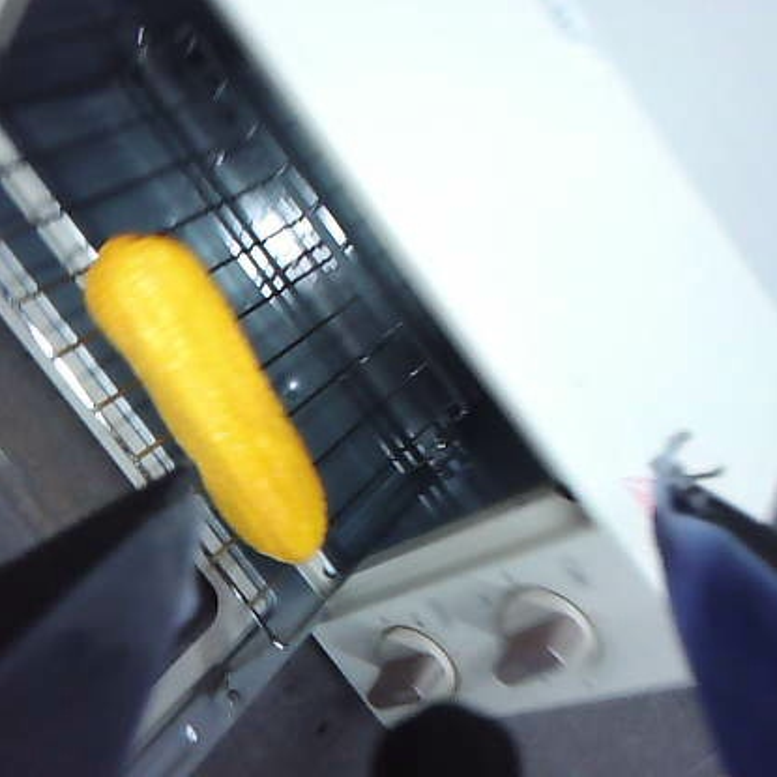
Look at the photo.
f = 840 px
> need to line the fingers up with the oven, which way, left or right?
right
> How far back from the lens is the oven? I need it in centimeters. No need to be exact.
33
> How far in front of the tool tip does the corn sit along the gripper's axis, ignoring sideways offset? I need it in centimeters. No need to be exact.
15
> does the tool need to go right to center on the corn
no
